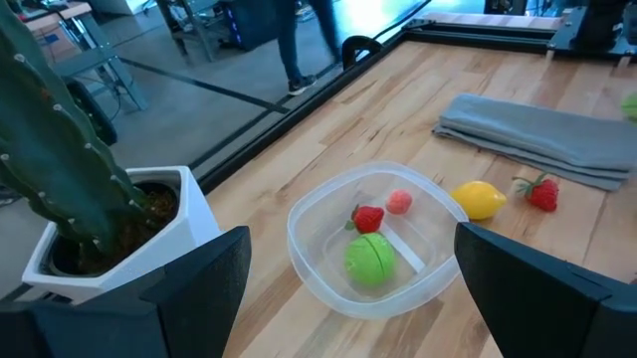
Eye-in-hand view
- TCP to the red strawberry along tool axis (inches): 9.2
- the red strawberry lateral displacement (inches): 1.6 to the right
